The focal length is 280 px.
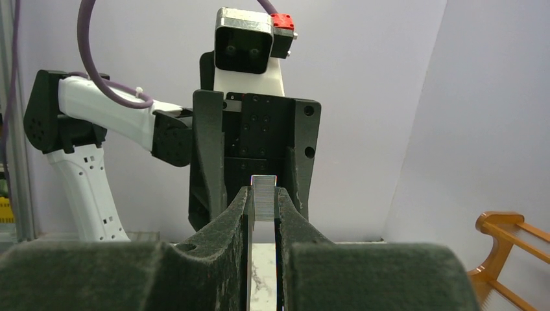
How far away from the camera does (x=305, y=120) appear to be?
0.212 meters

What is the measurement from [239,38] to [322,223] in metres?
0.801

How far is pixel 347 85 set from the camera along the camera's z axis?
0.794 m

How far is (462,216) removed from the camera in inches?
27.67

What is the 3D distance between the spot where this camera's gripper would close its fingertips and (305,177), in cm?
5.4

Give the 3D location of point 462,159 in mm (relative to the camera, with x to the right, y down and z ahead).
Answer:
(475, 5, 712)

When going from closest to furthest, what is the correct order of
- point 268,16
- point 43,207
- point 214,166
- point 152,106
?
point 214,166 → point 268,16 → point 152,106 → point 43,207

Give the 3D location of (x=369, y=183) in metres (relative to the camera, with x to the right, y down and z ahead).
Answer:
(0.302, 0.086, 0.918)

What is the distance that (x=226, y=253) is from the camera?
0.066m

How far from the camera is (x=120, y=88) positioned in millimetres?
390

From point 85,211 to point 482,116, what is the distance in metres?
0.844

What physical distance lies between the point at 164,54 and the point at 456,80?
755 mm

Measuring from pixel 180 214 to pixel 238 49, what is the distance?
26.73 inches

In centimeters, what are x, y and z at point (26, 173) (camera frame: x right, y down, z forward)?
(-58.8, 3.8, 65.4)

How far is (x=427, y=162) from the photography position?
82.2cm

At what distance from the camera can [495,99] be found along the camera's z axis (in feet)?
2.095

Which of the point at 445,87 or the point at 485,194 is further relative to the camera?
the point at 445,87

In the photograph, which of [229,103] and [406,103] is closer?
[229,103]

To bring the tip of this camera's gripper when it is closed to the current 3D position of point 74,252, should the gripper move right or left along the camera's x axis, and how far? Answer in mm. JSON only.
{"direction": "left", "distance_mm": 19}

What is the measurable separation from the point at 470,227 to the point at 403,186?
249mm

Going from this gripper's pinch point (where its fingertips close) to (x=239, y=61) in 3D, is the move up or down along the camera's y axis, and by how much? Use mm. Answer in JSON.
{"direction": "up", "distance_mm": 93}

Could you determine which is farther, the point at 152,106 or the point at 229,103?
the point at 152,106

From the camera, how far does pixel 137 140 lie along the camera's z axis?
35.4 cm

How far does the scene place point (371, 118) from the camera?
2.769ft

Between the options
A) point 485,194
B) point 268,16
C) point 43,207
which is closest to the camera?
point 268,16

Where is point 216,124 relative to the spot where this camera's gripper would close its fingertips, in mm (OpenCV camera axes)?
(-37, -42, 49)

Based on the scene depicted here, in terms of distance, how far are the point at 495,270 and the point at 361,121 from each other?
47.5 centimetres
